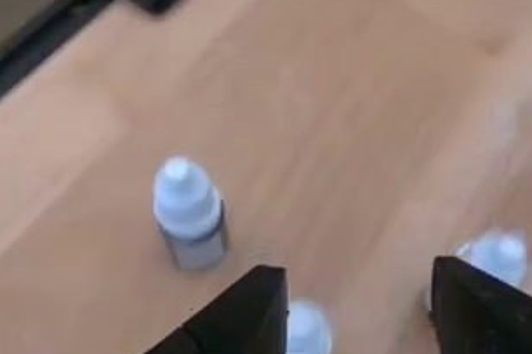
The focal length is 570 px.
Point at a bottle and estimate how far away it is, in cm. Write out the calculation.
Position in the image: (190, 212)
Edge pixels: (161, 226), (221, 199)
Apparent size = sqrt((221 - 161)^2 + (226 - 199)^2) = 66 px
Actual size ≈ 1.7 cm
Depth = focal length * actual size / apparent size = 570 * 1.7 / 66 = 14.7 cm
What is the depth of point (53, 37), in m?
0.215
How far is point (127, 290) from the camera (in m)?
0.171
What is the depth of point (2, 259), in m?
0.173
